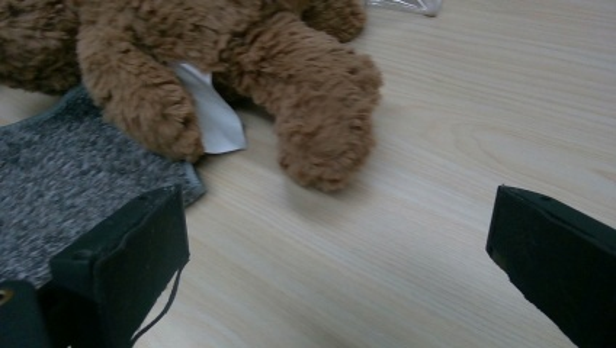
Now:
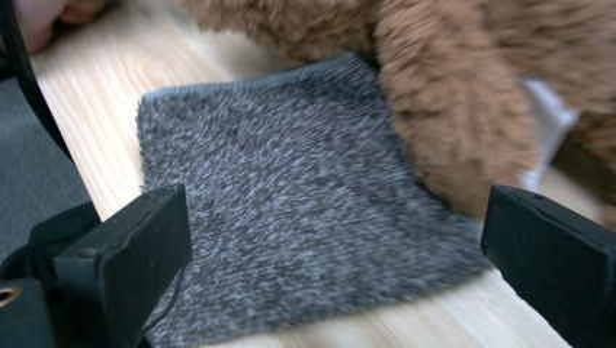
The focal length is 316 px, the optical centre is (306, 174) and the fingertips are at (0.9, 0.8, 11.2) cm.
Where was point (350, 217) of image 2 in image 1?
[104, 188]
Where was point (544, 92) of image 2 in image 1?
[190, 67]
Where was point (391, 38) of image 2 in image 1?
[80, 59]
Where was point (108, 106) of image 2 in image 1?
out of view
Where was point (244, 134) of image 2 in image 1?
[24, 158]
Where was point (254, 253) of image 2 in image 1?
[28, 235]
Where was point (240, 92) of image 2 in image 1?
[17, 129]
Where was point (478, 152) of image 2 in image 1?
[132, 113]
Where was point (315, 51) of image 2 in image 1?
[54, 83]
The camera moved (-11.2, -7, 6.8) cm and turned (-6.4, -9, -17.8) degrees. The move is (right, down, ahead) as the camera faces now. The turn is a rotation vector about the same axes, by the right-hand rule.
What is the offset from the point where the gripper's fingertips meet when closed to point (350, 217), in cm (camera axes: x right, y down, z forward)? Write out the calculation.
Same point in image 1: (104, 188)
Lens distortion: small
Without the rotation = (104, 188) rotated by (6.4, 9, 17.8) degrees = (176, 103)
Disparity in x = 176 − 350 = -174 px
Pixels from centre = 176 − 306 = -130 px
Depth = (focal length × move right − pixels from centre × move ahead) / disparity = (316 × (-11.2) − (-130) × 6.8) / (-174) = (-3539.2 − (-884)) / (-174) = -2655.2 / (-174) = 15.3 cm
Right of the camera = (x − centre x) × depth / focal length = (350 − 306) × 15.3 / 316 = 2.1 cm
Down from the camera = (y − centre y) × depth / focal length = (217 − 174) × 15.3 / 316 = 2.1 cm
From the fingertips = (right, down, depth) − fingertips = (2.1, 2.1, 15.3) − (0.9, 0.8, 11.2) = (1.2, 1.3, 4.1) cm
Between the fingers? no
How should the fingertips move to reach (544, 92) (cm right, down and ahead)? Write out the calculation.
Same point in image 1: (190, 67)
Lens distortion: small
Without the rotation = (190, 67) rotated by (6.4, 9, 17.8) degrees = (282, 7)
Disparity in x = 282 − 544 = -262 px
Pixels from centre = 282 − 306 = -24 px
Depth = (focal length × move right − pixels from centre × move ahead) / disparity = (316 × (-11.2) − (-24) × 6.8) / (-262) = (-3539.2 − (-163.2)) / (-262) = -3376 / (-262) = 12.9 cm
Right of the camera = (x − centre x) × depth / focal length = (544 − 306) × 12.9 / 316 = 9.7 cm
Down from the camera = (y − centre y) × depth / focal length = (92 − 174) × 12.9 / 316 = -3.3 cm
From the fingertips = (right, down, depth) − fingertips = (9.7, -3.3, 12.9) − (0.9, 0.8, 11.2) = (8.8, -4.1, 1.7) cm
Between the fingers? no
